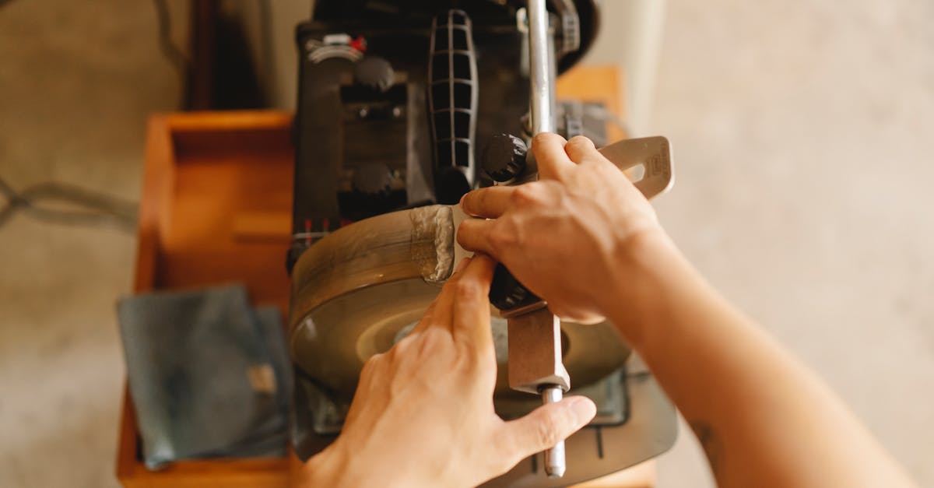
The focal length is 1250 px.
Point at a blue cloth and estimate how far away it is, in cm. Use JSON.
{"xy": [206, 375], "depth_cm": 119.2}
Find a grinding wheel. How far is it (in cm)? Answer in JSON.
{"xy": [395, 297], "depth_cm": 81.1}
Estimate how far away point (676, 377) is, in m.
0.694
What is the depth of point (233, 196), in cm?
124.9
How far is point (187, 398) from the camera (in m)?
1.174
